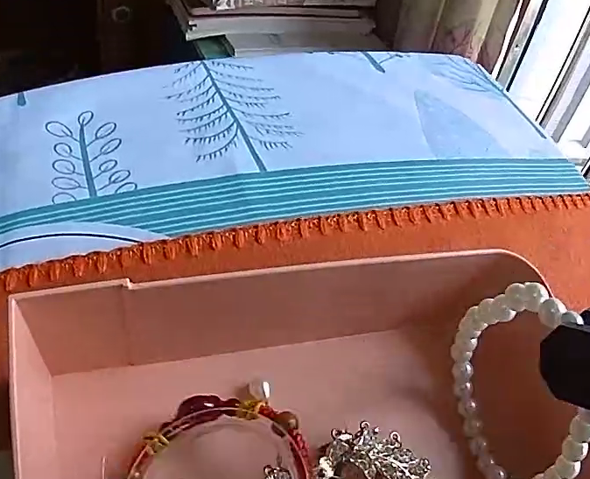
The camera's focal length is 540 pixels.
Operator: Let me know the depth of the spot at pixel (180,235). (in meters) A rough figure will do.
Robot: 0.23
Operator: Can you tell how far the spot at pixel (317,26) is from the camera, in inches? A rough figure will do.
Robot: 28
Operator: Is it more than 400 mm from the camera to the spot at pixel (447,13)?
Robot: yep
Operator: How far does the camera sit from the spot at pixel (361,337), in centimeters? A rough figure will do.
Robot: 20
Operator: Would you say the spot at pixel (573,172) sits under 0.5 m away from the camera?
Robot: yep
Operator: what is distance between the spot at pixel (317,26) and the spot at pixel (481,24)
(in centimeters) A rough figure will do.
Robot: 23
